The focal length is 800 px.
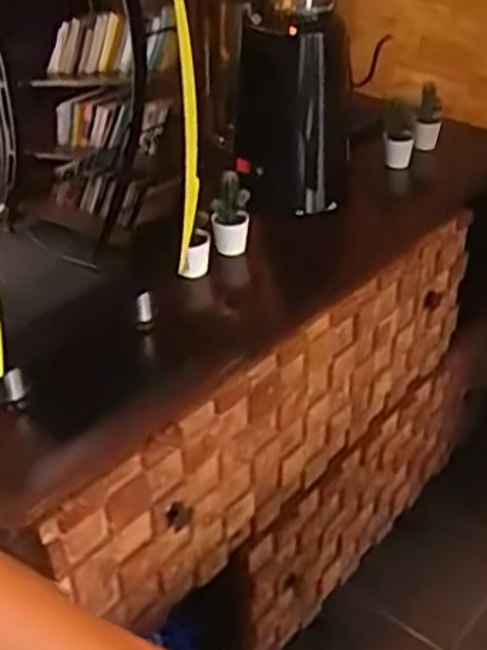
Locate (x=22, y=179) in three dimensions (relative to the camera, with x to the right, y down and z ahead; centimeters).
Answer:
(-55.8, -36.7, 202.7)

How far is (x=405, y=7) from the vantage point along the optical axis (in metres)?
1.658

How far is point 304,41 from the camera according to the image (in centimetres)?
119.4

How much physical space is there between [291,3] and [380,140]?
0.350 meters

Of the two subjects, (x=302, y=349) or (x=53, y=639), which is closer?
(x=53, y=639)

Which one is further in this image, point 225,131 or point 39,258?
point 39,258

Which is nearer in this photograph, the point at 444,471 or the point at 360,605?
the point at 360,605

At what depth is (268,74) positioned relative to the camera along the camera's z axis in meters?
1.335

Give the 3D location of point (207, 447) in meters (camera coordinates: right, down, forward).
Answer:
(-0.045, 0.153, 1.017)

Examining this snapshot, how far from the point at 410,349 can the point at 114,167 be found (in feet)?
2.741

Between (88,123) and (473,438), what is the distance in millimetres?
1238

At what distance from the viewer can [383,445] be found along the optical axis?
4.952ft

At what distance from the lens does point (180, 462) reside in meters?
1.014

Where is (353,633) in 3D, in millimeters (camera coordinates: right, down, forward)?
(208, 578, 1524)

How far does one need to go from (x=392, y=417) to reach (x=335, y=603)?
37.9 cm

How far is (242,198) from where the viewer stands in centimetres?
118.0

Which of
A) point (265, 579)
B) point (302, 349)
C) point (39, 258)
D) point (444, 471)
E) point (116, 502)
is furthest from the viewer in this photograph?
point (444, 471)

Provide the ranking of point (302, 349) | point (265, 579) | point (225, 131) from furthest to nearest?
point (225, 131)
point (265, 579)
point (302, 349)

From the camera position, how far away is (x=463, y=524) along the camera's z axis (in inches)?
70.70

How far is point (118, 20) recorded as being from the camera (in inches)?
69.76

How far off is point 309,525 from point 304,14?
2.709 feet

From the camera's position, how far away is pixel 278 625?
1398mm

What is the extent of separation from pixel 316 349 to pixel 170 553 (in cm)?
35.1
